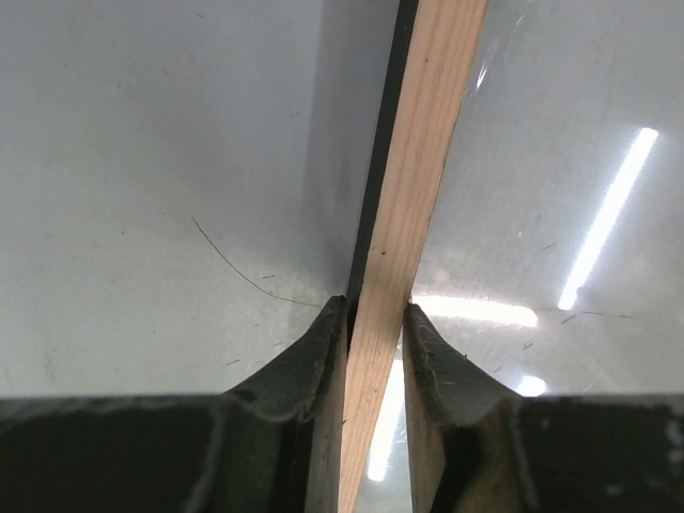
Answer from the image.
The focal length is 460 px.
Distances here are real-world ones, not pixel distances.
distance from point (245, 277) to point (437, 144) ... 7.5 cm.
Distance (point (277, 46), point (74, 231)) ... 7.8 cm.
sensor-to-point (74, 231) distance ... 13.8 cm.
